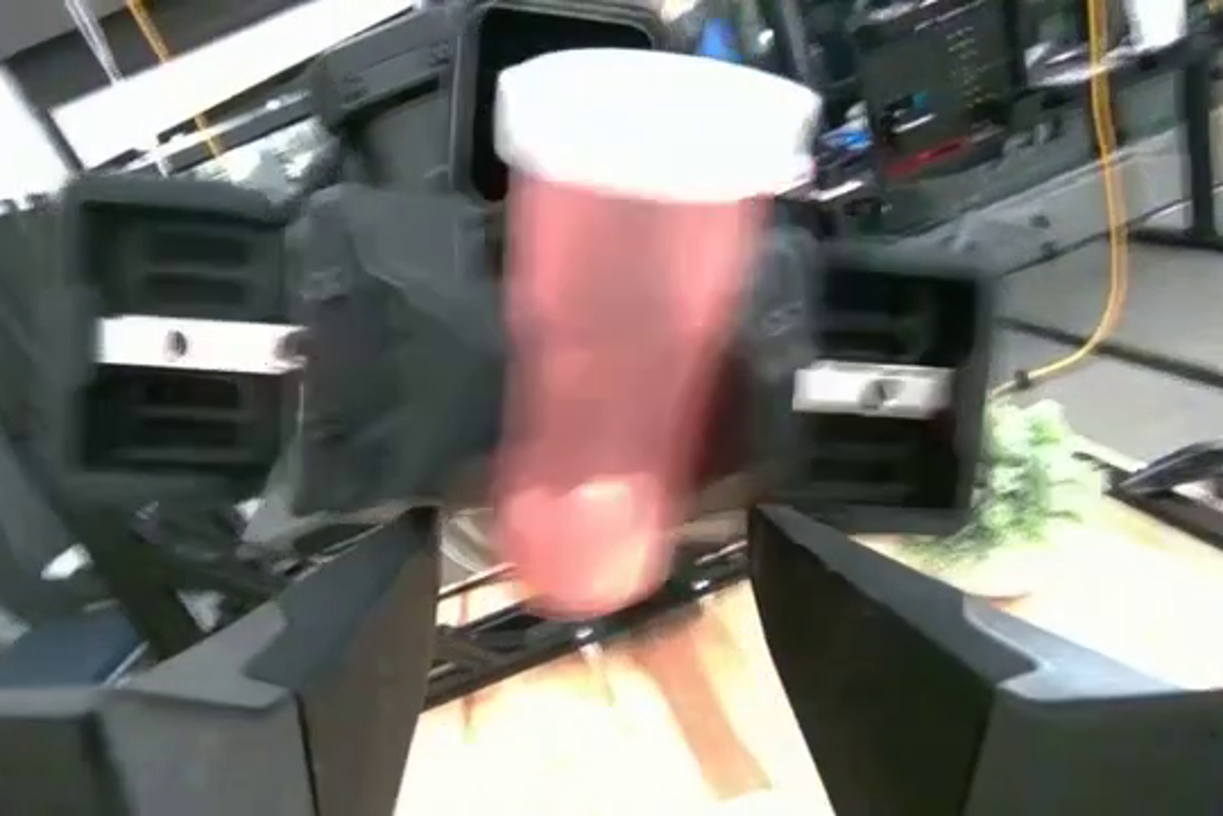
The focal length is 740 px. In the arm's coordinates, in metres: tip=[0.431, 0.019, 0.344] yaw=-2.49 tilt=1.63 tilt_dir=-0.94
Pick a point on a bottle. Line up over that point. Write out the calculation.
Bottle: at (639, 341)
Spot straight below the gripper: below the image
Offset right in the image ≈ 0.014 m
Offset up in the image ≈ -0.012 m (measured in the arm's xy plane; from this camera angle, the point appears above the landing spot)
Image right, in the arm's axes = (cos(yaw), sin(yaw)) = (cos(-2.49), sin(-2.49)) = (-0.795, -0.606)
Image up, in the arm's axes = (-sin(yaw), cos(yaw)) = (0.606, -0.795)
Move = offset right · image right + offset up · image up = 0.014 · (-0.795, -0.606) + (-0.012) · (0.606, -0.795) = (-0.018, 0.001) m
New position = tip + move = (0.431, 0.019) + (-0.018, 0.001) = (0.413, 0.020) m
Distance to move = √((-0.018)² + 0.001²) = 0.018 m
Already lined up (within 0.02 m)? 0.018 < 0.02, so yes
